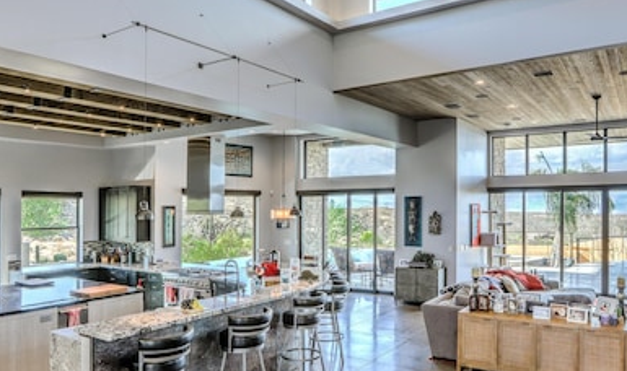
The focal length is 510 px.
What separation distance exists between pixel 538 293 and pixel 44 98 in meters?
7.41

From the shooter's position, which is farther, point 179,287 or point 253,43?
point 179,287

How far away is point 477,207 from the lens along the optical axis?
11.4 metres

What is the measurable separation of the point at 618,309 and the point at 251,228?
885 centimetres

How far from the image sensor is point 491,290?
6.11 metres

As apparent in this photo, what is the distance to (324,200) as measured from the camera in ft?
41.9

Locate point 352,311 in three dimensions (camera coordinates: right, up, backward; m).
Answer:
(0.77, -2.44, -9.77)

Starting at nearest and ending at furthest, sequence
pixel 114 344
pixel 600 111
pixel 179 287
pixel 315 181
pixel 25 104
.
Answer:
pixel 114 344
pixel 25 104
pixel 179 287
pixel 600 111
pixel 315 181

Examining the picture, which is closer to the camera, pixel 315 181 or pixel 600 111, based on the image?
pixel 600 111

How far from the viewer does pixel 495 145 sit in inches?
478

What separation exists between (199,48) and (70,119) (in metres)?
3.49

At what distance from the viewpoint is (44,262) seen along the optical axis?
10.0 m

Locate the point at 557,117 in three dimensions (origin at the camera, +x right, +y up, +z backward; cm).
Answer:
(504, 139, -1021)

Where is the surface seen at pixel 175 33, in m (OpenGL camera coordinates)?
(-1.45, 1.60, -5.39)

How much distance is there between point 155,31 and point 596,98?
7.10 metres

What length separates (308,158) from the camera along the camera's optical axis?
13.0 m

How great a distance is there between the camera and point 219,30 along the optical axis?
5.92m

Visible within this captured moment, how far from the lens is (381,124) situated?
9.47 metres

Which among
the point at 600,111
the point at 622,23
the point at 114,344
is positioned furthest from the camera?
the point at 600,111

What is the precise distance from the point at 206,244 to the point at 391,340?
521 cm

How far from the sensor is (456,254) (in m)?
10.3

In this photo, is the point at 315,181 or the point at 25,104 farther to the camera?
the point at 315,181

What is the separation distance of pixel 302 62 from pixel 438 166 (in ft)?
15.1
